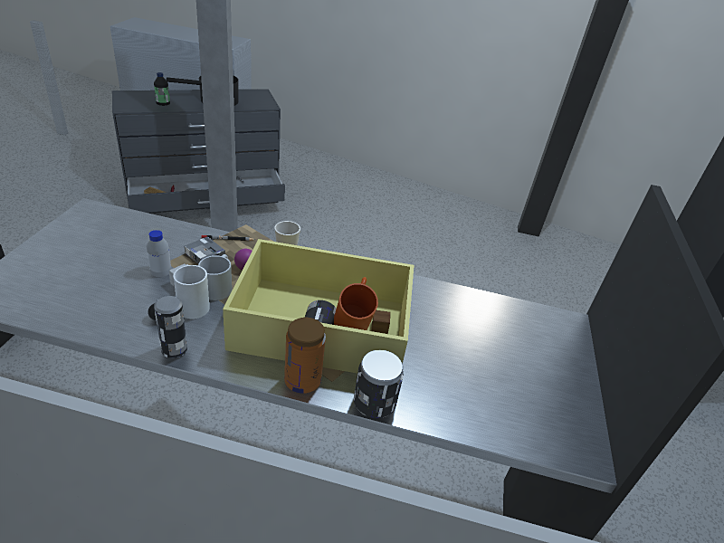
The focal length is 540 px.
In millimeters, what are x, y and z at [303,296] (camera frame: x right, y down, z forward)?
(-144, 62, 1326)

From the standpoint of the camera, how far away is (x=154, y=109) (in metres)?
2.66

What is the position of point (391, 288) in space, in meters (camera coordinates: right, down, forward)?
(0.072, 0.041, 1.322)

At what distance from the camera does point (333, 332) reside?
42.87 inches

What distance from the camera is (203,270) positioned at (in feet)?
3.98

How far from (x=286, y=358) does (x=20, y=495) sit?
54.3cm

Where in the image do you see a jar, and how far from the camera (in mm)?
(378, 384), 1003 mm

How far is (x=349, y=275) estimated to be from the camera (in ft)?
4.31

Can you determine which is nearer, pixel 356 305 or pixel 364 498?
pixel 364 498

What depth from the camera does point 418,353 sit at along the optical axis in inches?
48.08

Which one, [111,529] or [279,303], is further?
[279,303]

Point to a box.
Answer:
(203, 249)

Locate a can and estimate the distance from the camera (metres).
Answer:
(171, 327), 1.069 metres

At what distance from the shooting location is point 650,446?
3.006ft

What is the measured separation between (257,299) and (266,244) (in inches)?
5.25

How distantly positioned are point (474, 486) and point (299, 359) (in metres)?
1.14

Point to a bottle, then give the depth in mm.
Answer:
(158, 254), 1287 mm

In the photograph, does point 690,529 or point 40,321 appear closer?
point 40,321

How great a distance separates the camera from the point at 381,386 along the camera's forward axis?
1.01 m

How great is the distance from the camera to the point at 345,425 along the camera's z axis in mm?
2006

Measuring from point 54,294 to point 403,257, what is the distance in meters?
1.92
